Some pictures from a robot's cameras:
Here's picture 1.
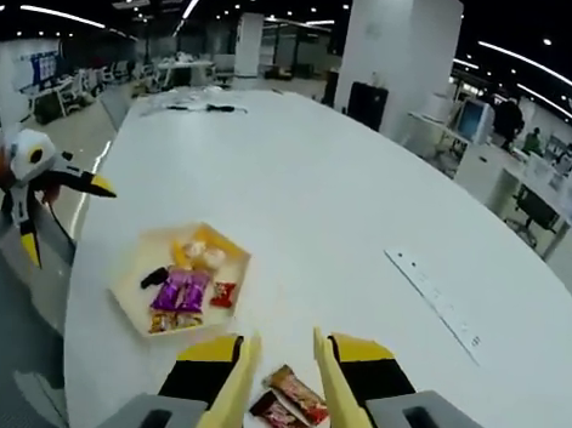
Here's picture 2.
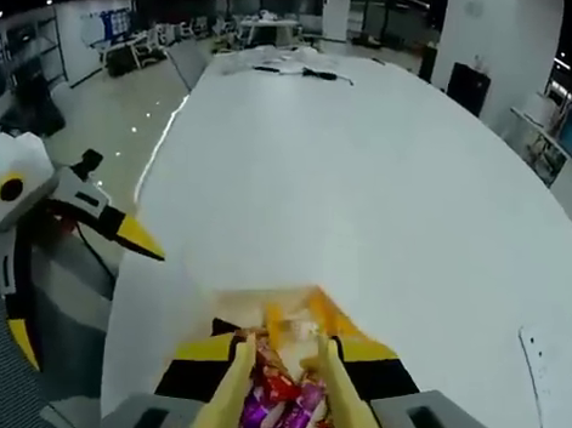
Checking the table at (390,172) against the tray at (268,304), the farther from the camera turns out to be the table.
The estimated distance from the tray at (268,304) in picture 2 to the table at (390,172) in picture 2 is 36.6 cm.
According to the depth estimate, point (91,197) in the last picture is 18.1 cm from the camera.
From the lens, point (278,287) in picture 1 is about 38.1 cm away.
